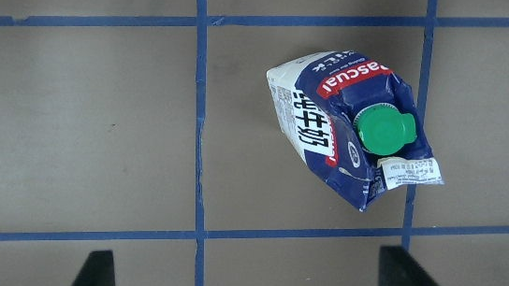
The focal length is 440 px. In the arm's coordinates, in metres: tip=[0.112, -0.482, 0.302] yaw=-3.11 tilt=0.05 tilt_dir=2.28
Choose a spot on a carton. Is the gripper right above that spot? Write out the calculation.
Carton: pixel (345, 124)
Spot straight below the gripper: (214, 113)
Offset right in the picture ≈ 0.078 m
Offset up in the picture ≈ 0.023 m (measured in the arm's xy plane; from this camera angle, the point appears below the landing spot)
Picture right, in the arm's axes = (cos(yaw), sin(yaw)) = (cos(-3.11), sin(-3.11)) = (-1.000, -0.032)
Picture up, in the arm's axes = (-sin(yaw), cos(yaw)) = (0.032, -1.000)
Move = offset right · picture right + offset up · picture up = 0.078 · (-1.000, -0.032) + 0.023 · (0.032, -1.000) = (-0.077, -0.025) m
New position = tip + move = (0.112, -0.482) + (-0.077, -0.025) = (0.035, -0.507) m
Distance to move = √((-0.077)² + (-0.025)²) = 0.081 m
Lined up (within 0.02 m)? 0.081 ≥ 0.02, so no
